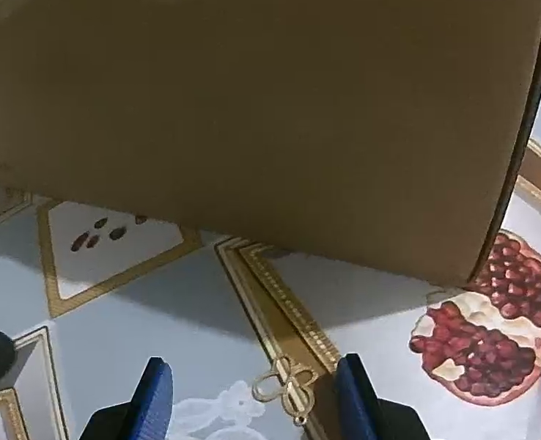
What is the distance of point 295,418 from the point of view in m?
0.120

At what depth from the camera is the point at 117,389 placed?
5.32 inches

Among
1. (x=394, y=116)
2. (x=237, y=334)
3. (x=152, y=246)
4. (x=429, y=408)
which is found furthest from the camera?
(x=152, y=246)

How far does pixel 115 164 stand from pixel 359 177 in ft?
0.282

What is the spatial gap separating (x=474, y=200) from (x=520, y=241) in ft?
0.178

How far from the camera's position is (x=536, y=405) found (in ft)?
0.346

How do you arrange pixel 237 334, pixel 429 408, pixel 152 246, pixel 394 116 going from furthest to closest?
1. pixel 152 246
2. pixel 237 334
3. pixel 429 408
4. pixel 394 116

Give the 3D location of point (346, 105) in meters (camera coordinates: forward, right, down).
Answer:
(0.094, 0.016, -0.024)

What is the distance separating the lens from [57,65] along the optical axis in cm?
11.4

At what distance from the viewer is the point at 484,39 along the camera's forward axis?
0.222 feet

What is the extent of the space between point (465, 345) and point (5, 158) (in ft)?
0.658

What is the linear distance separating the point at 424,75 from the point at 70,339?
143 mm

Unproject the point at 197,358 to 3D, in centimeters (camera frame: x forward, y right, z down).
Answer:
(13.8, -2.3, 4.4)

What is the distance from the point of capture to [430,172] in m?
0.100

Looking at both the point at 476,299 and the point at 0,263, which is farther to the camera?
the point at 0,263

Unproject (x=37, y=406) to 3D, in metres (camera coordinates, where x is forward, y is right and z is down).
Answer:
(0.135, -0.083, 0.065)

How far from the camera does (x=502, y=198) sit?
97 millimetres

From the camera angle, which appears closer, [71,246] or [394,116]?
[394,116]

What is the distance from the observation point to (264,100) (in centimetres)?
10.1

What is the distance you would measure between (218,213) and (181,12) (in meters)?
0.078

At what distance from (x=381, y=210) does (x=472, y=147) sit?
3.5cm

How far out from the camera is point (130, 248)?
171mm

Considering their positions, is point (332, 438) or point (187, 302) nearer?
point (332, 438)
